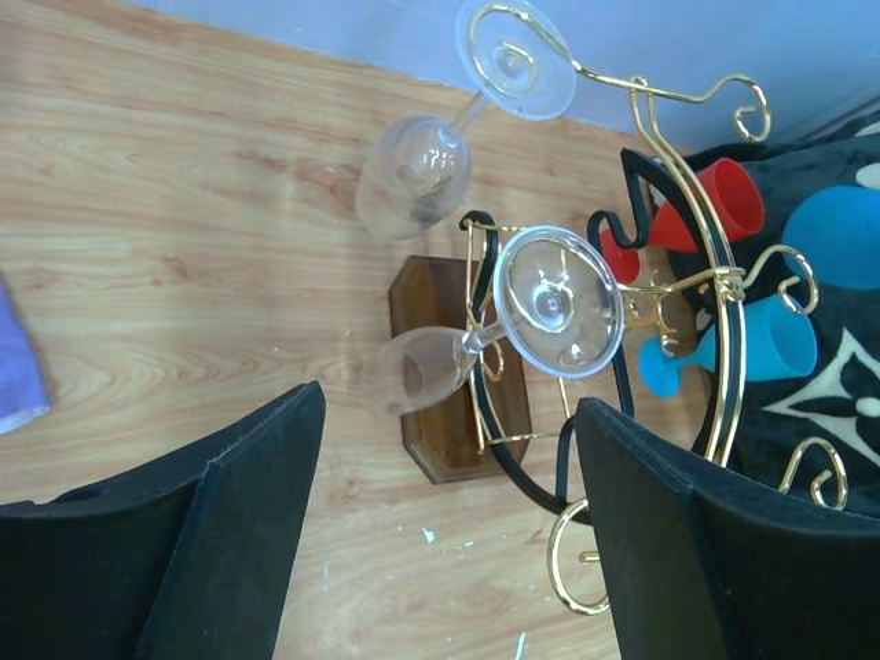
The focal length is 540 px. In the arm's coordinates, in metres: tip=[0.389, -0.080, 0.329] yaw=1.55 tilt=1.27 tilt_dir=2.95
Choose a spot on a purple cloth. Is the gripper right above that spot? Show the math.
Purple cloth: at (22, 388)
Spot straight below the gripper: (256, 481)
Error right in the picture ≈ -0.154 m
Error up in the picture ≈ 0.045 m
Picture right, in the arm's axes = (cos(yaw), sin(yaw)) = (cos(1.55), sin(1.55)) = (0.021, 1.000)
Picture up, in the arm's axes = (-sin(yaw), cos(yaw)) = (-1.000, 0.021)
Move = error right × picture right + error up × picture up = -0.154 × (0.021, 1.000) + 0.045 × (-1.000, 0.021) = (-0.048, -0.153) m
Target = tip + move = (0.389, -0.080) + (-0.048, -0.153) = (0.341, -0.233) m
Distance to move = √((-0.048)² + (-0.153)²) = 0.160 m
Lined up (within 0.02 m)? 0.160 ≥ 0.02, so no
